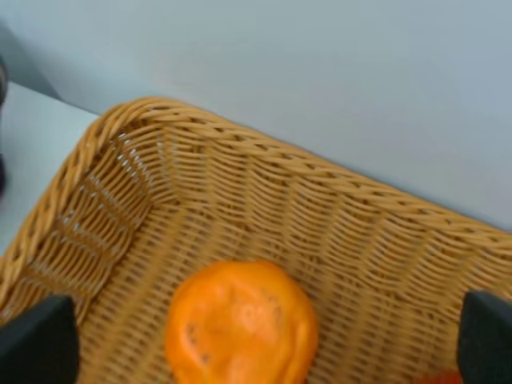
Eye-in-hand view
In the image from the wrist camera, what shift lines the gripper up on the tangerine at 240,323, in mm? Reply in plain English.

11 mm left and 59 mm down, roughly.

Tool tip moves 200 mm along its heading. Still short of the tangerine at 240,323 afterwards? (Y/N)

N

